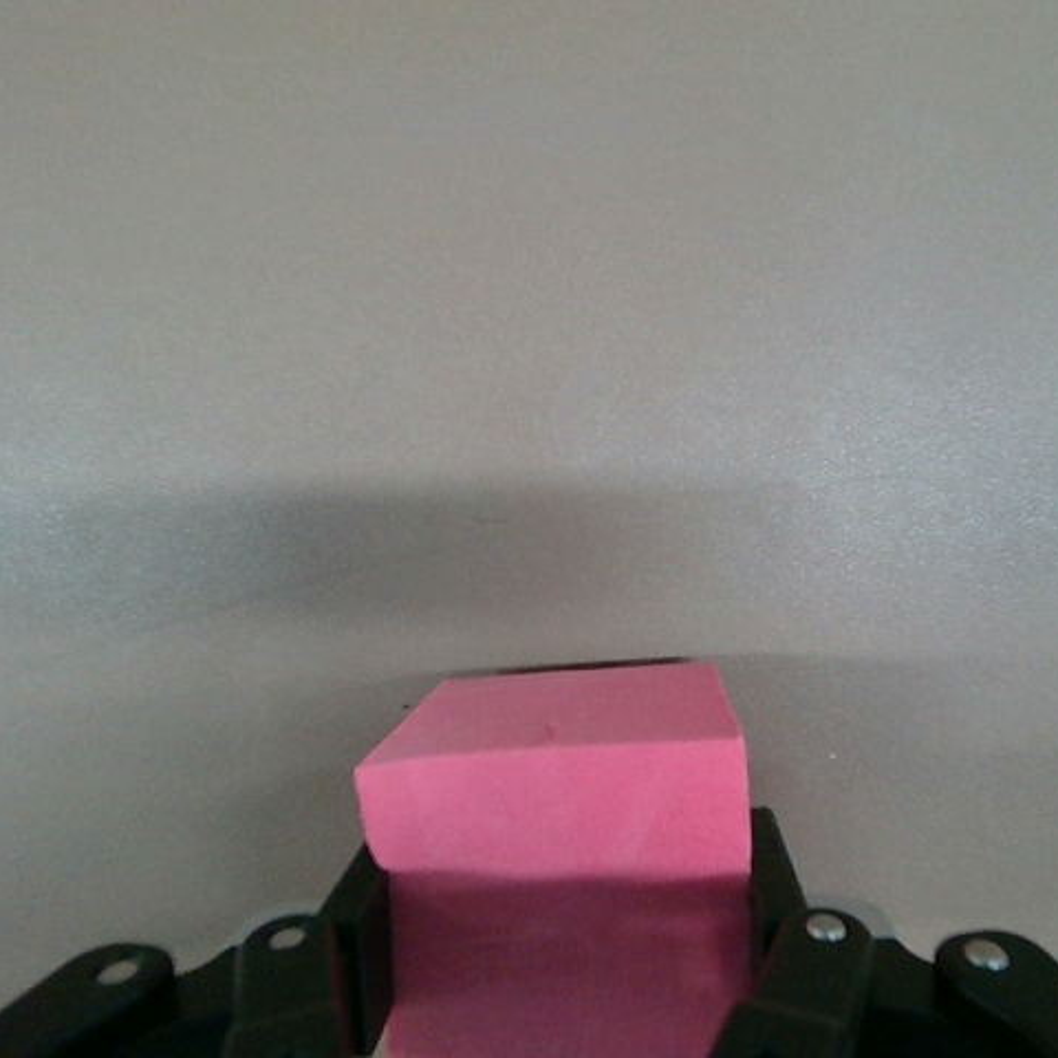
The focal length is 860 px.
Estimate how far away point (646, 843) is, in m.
0.126
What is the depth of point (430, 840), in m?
0.127
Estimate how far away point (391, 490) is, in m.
0.199
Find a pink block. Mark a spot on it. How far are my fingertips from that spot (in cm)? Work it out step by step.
Where the fingertips would meet: at (579, 843), depth ≈ 16.4 cm
Pink block: at (554, 816), depth ≈ 12.6 cm
Forward = object depth - fingertip depth = 12.6 - 16.4 = -3.8 cm
Right of the fingertips ≈ -0.1 cm
Down from the fingertips ≈ -1.8 cm
Total distance = √(forward² + right² + down²) = √((-3.8)² + (-0.1)² + (-1.8)²) = 4.2 cm
